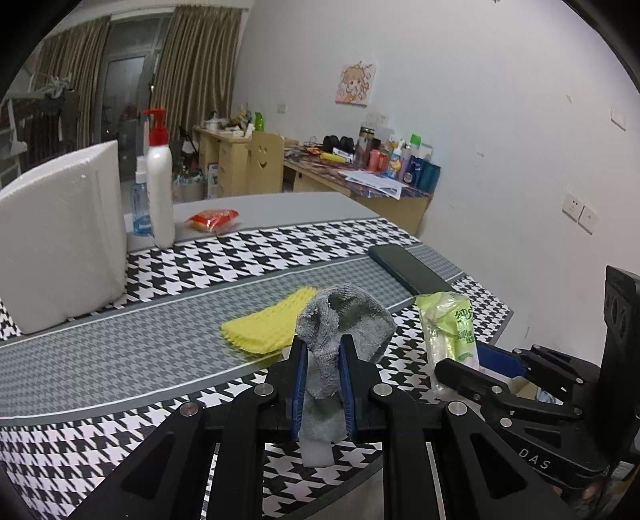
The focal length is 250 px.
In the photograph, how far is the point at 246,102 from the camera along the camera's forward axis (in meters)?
2.327

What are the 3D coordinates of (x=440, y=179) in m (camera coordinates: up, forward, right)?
(0.469, 0.999, 0.560)

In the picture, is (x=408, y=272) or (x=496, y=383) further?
(x=408, y=272)

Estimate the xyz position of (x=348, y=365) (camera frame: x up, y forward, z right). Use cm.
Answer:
(-3.3, 9.1, 1.0)

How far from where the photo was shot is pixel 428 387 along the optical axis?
0.683ft

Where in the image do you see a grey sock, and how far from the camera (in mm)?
[344,319], 115 mm

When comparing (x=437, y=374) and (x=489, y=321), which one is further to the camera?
(x=489, y=321)

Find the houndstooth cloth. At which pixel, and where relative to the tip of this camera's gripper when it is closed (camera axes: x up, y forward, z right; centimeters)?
(120, 352), offset (-3.3, 3.3, -18.5)

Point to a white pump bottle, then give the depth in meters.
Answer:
(160, 188), 0.250 meters

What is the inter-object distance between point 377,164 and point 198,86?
10.091 ft

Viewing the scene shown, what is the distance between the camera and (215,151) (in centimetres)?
208.6

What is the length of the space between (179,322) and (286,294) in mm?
123

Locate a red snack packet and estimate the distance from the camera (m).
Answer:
[214,218], 0.351 m

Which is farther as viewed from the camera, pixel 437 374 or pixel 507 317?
pixel 507 317

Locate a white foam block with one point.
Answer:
(59, 236)

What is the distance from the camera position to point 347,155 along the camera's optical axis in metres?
1.160

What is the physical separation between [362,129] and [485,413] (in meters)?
1.244

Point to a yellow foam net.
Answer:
[268,323]

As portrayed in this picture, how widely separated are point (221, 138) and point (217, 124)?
0.743 meters

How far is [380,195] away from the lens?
29.85 inches

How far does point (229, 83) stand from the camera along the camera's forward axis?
2.475m

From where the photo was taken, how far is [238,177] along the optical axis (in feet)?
5.307

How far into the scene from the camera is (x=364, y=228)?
1.590 feet
